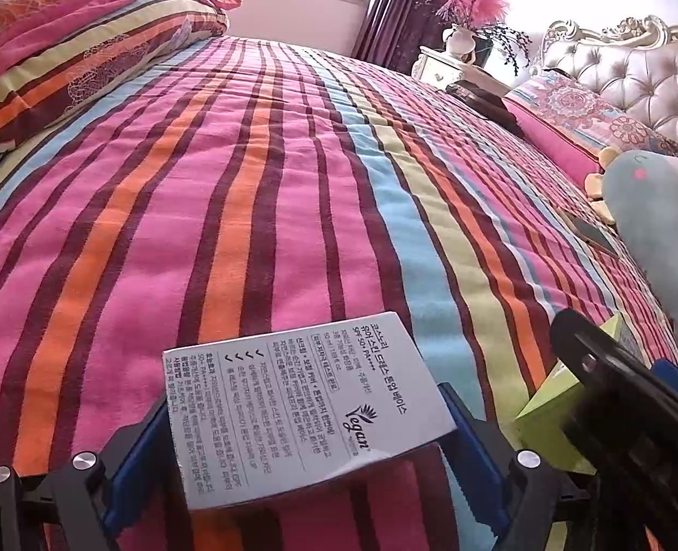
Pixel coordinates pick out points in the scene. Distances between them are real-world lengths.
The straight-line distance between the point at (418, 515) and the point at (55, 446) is 13 cm.
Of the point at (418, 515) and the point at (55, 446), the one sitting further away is the point at (418, 515).
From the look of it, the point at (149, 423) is 8 cm from the camera.
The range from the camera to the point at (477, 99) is 88 cm.
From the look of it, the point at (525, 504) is 5 cm from the camera.
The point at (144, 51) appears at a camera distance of 32 cm.
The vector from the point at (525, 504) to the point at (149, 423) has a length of 10 cm.
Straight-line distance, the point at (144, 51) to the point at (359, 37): 210 cm.
